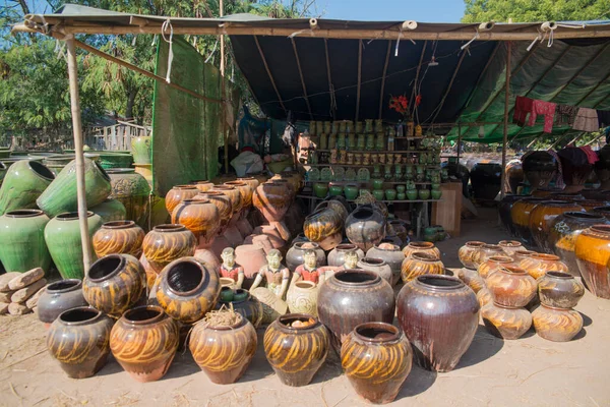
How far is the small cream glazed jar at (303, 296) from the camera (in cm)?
342.0
